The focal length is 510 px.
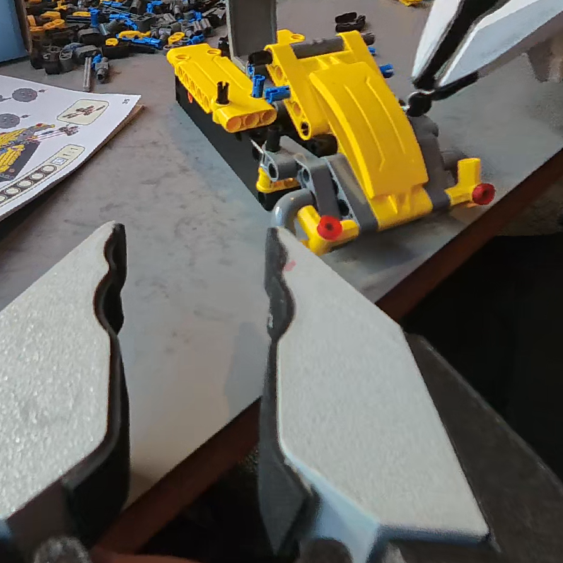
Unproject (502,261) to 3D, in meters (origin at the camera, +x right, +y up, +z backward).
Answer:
(0.137, 0.012, -0.356)

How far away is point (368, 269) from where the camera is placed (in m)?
0.196

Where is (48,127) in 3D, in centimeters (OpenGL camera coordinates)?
(-11.9, 7.8, -24.1)

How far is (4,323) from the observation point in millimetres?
88

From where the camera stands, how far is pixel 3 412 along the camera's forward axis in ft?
0.235

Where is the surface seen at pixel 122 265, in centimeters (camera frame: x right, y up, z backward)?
(-4.0, 0.4, -12.2)

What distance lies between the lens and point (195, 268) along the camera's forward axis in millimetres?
186

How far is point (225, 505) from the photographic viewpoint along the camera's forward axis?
141 mm

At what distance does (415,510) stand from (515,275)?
30.7 centimetres

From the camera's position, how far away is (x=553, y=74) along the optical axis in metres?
0.248

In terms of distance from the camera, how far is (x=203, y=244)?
0.196m

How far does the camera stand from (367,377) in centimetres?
8.8

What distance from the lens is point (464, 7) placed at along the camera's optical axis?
0.735ft
